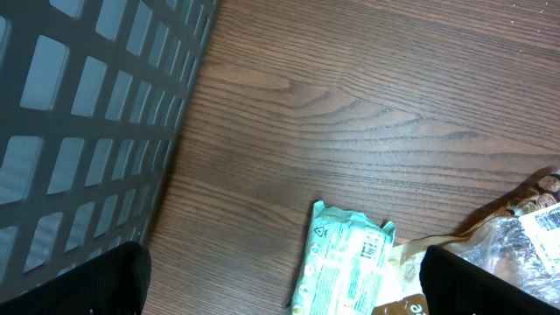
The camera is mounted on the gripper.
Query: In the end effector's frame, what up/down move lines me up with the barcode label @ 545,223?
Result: 3 inches down.
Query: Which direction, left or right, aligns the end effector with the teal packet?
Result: Right.
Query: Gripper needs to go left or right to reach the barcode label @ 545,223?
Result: Right.
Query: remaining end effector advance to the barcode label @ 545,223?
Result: ~5 inches.
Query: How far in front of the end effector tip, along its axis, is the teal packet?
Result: ~5 inches.
